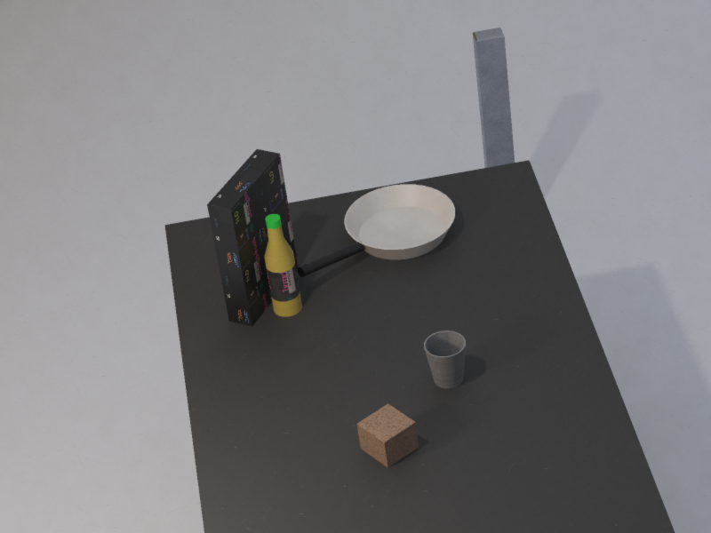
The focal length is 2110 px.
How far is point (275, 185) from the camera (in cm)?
432.6
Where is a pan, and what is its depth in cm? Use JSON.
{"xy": [393, 225], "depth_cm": 457.9}
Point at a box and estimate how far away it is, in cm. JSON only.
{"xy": [387, 435], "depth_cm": 394.0}
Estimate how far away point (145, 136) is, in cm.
626.8
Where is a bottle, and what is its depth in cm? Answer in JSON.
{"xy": [281, 270], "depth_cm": 429.8}
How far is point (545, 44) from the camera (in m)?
6.426
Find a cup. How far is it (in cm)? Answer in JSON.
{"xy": [446, 357], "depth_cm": 406.6}
